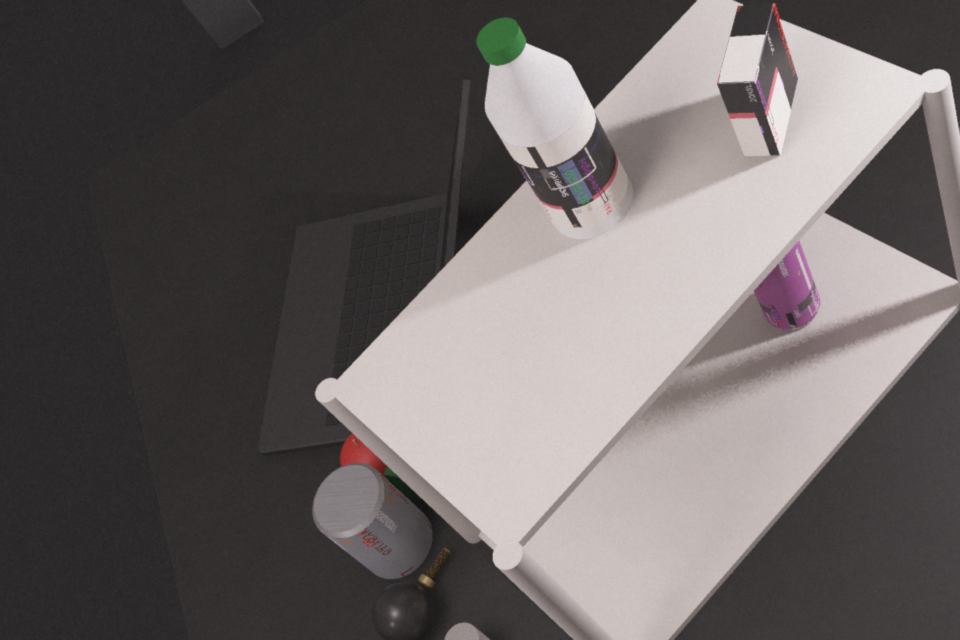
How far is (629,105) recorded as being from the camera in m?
1.00

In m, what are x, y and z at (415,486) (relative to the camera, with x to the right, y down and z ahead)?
(-0.056, 0.144, 1.087)

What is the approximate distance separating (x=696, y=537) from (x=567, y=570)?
0.12 m

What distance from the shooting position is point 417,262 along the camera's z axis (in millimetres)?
1388

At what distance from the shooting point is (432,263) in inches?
54.22

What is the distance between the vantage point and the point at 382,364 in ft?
3.17

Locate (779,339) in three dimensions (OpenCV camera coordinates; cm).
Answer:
(27.6, 1.8, 115.8)

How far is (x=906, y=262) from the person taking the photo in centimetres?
114.7

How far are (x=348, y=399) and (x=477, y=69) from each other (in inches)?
27.08

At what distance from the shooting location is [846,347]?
1.13 meters

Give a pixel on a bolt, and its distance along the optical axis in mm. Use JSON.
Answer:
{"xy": [434, 569], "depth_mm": 1175}

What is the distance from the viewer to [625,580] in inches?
43.08

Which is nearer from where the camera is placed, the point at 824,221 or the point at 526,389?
the point at 526,389

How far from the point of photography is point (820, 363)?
1.13 meters

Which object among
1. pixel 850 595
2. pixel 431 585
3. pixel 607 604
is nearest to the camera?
pixel 850 595

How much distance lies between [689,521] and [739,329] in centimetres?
19.6

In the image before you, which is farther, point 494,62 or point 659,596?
point 659,596

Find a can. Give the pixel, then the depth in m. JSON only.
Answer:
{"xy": [372, 521], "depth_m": 1.114}

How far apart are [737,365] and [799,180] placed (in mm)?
299
